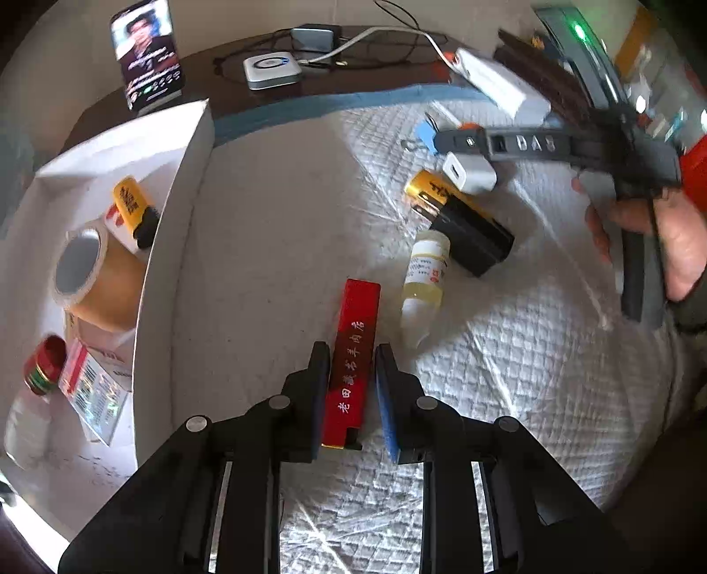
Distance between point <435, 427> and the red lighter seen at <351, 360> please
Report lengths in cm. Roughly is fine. About 5 cm apart.
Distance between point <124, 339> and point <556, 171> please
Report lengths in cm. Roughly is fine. About 40 cm apart.
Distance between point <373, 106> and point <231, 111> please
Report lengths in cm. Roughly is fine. About 14 cm apart.
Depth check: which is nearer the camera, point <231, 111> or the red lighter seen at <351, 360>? It's the red lighter seen at <351, 360>.
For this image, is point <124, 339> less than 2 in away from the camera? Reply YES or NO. NO
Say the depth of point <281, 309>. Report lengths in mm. 135 mm from the camera.
